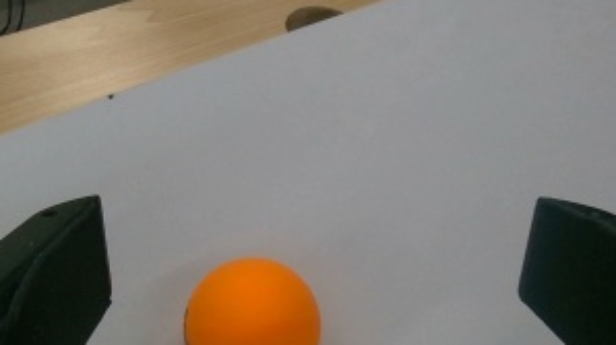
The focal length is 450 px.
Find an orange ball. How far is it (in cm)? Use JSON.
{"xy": [253, 321], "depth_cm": 12.1}
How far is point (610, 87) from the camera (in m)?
0.25
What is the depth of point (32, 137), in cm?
19.6
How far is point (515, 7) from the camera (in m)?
0.29
